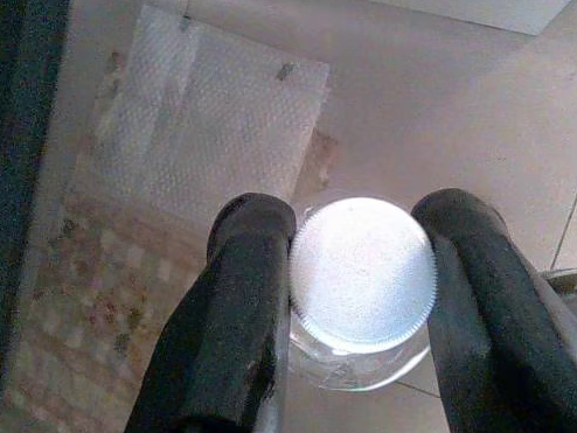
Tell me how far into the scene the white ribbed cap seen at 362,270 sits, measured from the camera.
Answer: About 8.5 cm
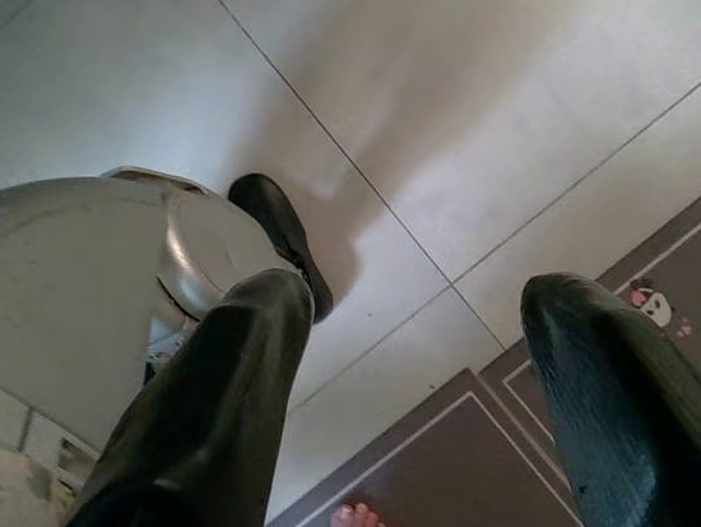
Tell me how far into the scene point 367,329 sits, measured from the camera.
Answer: About 66.2 cm
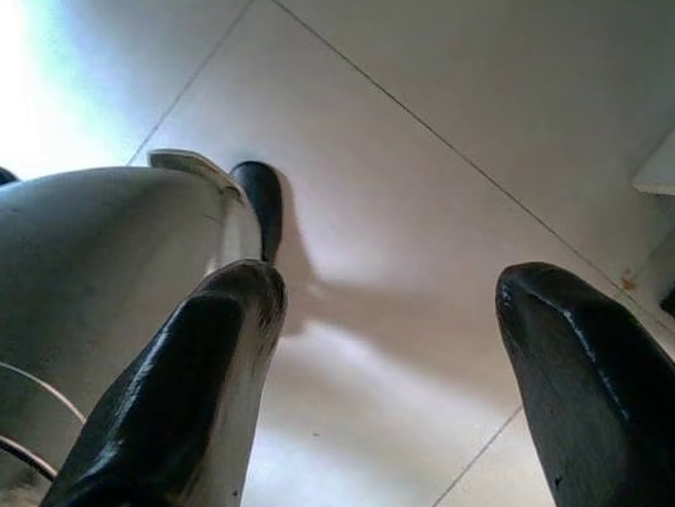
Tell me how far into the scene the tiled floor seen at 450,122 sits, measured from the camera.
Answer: About 60.2 cm
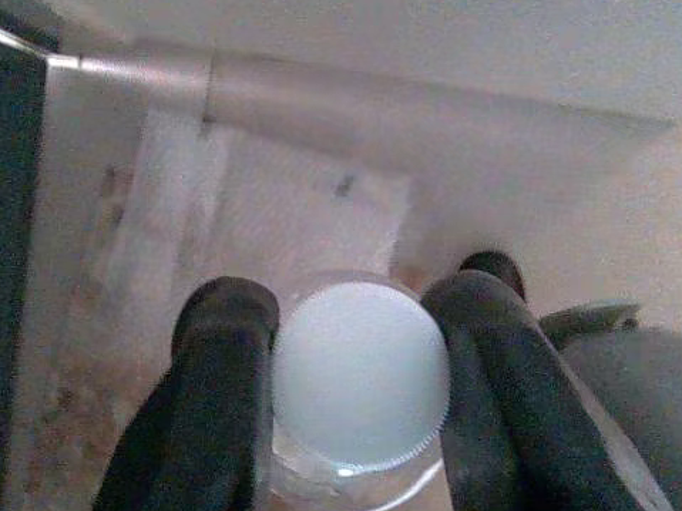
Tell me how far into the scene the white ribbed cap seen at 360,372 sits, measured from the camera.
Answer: About 8.6 cm
